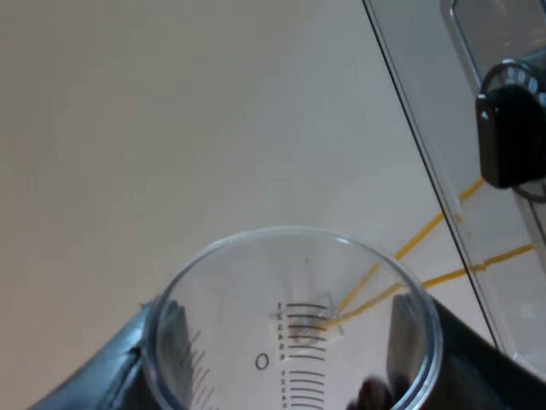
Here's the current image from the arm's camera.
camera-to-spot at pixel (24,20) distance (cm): 73.0
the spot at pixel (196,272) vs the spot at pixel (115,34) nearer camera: spot at pixel (196,272)
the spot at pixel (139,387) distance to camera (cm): 7.9
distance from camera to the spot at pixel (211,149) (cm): 77.4
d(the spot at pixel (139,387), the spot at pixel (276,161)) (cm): 72.5
